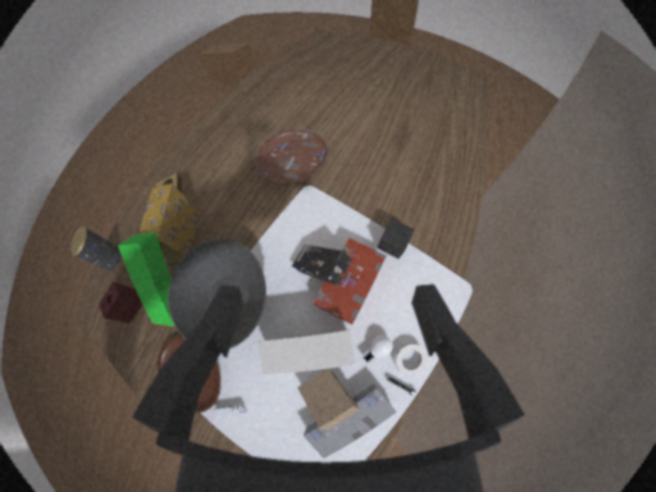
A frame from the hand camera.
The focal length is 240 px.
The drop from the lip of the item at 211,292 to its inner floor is 58 mm.
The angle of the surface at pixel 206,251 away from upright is 34 degrees.
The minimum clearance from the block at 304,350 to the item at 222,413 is 88 mm.
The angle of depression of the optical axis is 69 degrees.
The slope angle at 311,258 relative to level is 40 degrees.
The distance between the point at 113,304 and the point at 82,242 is 150 mm.
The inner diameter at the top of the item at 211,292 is 167 mm.
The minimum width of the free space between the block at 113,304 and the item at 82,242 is 99 mm.
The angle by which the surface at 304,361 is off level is 0 degrees.
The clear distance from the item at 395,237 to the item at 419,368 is 140 mm.
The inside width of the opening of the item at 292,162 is 145 mm.
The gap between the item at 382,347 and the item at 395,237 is 128 mm.
